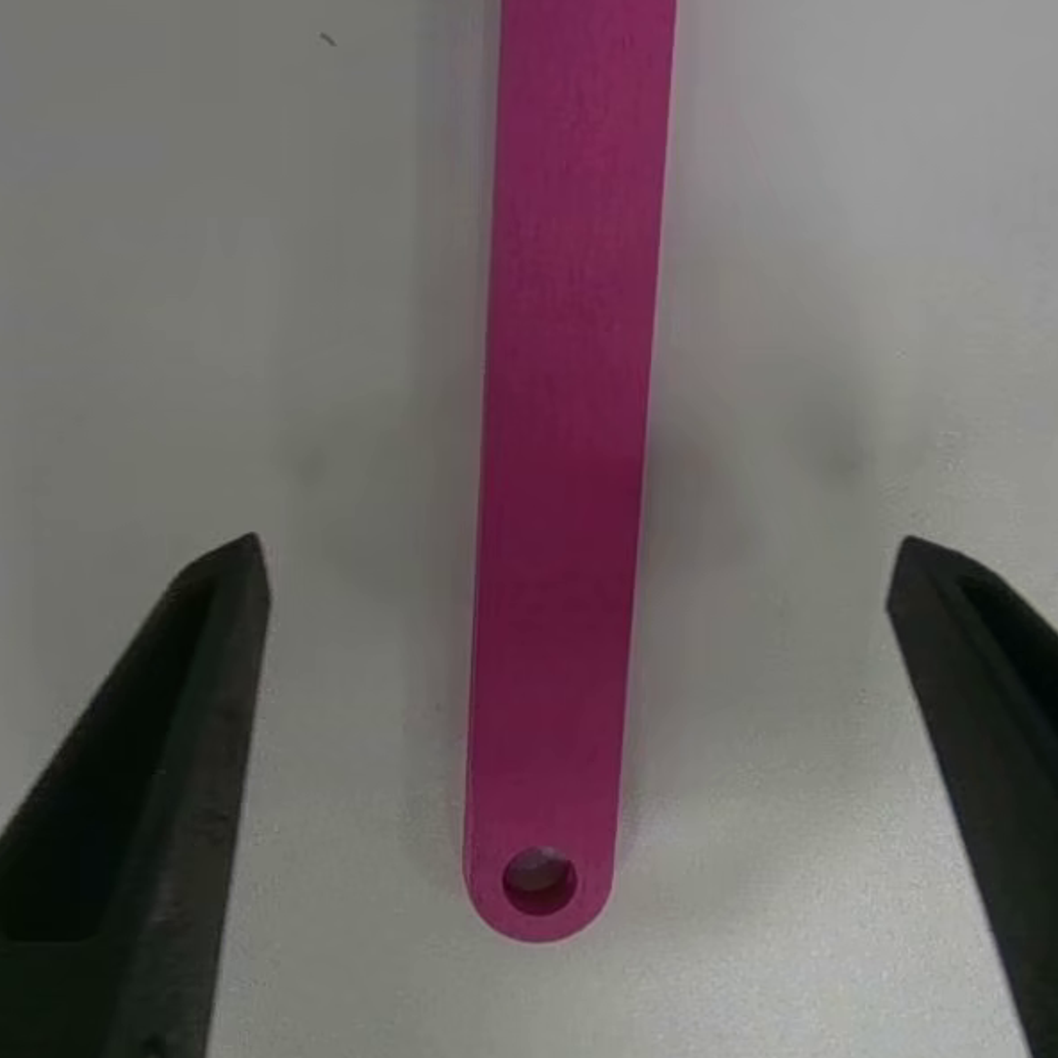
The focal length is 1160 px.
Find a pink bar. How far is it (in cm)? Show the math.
Location: (552, 575)
Opposite edges: (482, 460), (641, 467)
Size in the image = √((641 − 482)² + (467 − 460)²) = 159 px
Real size ≈ 1.7 cm
Depth = focal length × real size / size in the image = 1160 × 1.7 / 159 = 12.4 cm
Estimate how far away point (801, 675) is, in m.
0.143
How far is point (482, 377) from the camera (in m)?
0.135
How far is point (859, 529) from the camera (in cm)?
13.9
